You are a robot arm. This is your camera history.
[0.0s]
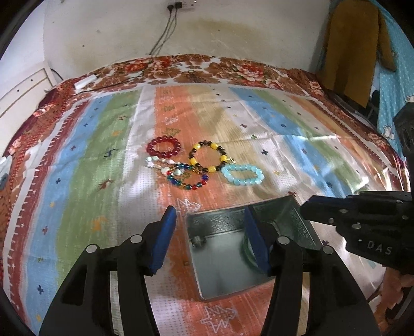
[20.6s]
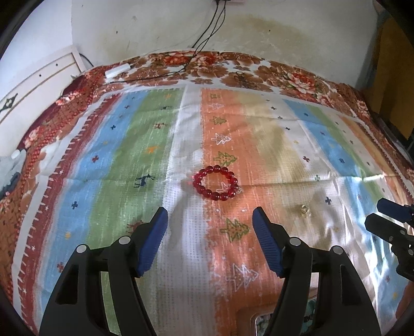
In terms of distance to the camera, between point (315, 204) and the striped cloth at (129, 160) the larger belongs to the striped cloth at (129, 160).
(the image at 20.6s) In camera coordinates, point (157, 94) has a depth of 0.466 metres.
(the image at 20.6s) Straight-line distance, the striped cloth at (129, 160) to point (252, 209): 0.238 metres.
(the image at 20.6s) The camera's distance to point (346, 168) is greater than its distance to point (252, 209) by 0.069 metres.
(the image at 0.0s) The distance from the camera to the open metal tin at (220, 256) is 0.189 metres.
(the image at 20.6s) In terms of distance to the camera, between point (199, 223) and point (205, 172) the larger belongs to point (205, 172).
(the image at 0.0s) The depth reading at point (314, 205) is 0.121 metres.
